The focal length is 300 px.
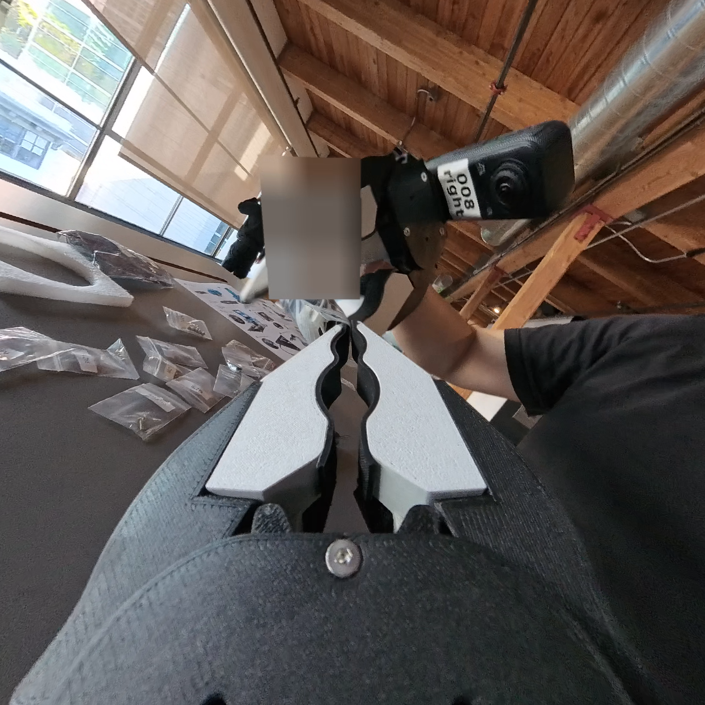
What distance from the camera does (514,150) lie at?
5.95 inches

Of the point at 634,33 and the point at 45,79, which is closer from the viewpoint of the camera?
the point at 634,33

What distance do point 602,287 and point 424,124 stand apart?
3430 millimetres

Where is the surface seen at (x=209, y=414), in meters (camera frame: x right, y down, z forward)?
(-0.127, 0.055, 0.262)

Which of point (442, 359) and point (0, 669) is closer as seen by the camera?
point (0, 669)

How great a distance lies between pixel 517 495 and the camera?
0.207ft

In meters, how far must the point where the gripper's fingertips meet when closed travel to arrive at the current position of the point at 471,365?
0.331

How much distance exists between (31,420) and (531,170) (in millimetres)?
297

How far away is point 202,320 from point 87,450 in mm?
310

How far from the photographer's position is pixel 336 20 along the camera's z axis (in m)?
2.633

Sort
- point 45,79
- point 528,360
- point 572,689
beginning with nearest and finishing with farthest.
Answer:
point 572,689 → point 528,360 → point 45,79

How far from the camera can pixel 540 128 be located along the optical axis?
14.3cm

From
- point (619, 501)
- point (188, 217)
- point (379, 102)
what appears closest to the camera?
point (619, 501)

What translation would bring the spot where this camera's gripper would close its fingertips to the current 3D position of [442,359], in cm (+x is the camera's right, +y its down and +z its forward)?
(12.9, 2.4, 26.9)

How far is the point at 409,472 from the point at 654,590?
0.243 metres

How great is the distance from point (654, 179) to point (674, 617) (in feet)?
8.869

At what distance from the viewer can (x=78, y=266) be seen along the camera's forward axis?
0.339 m

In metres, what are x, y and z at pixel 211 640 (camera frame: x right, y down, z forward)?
(-0.020, 0.041, 0.042)

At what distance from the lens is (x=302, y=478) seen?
6.8 centimetres

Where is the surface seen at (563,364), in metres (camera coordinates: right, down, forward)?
(0.265, 0.015, 0.373)

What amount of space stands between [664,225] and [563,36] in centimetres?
153.3

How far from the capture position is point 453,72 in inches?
96.28

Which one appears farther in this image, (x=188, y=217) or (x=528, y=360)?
(x=188, y=217)

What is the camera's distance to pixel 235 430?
79 millimetres

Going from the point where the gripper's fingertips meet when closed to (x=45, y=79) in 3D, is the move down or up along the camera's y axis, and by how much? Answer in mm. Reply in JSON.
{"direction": "up", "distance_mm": 2275}

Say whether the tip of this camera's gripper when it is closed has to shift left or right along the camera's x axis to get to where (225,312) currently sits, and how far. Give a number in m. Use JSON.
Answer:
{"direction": "left", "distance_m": 0.236}

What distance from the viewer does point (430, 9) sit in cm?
237.0
